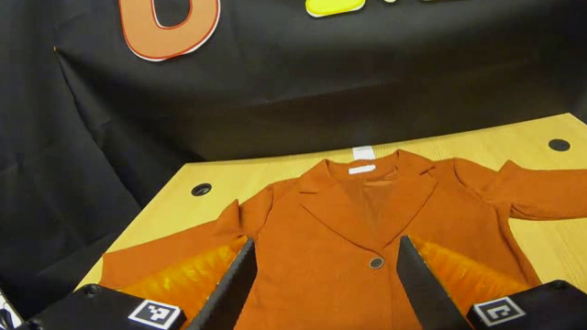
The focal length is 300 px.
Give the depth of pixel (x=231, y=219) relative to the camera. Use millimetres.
536mm.
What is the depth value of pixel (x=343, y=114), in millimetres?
It's about 609mm away.
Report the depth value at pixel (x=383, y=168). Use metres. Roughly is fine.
Roughly 0.58m.
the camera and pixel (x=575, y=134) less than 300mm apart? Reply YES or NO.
NO
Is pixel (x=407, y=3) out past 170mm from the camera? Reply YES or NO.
YES
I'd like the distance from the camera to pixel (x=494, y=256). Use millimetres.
312mm or so.
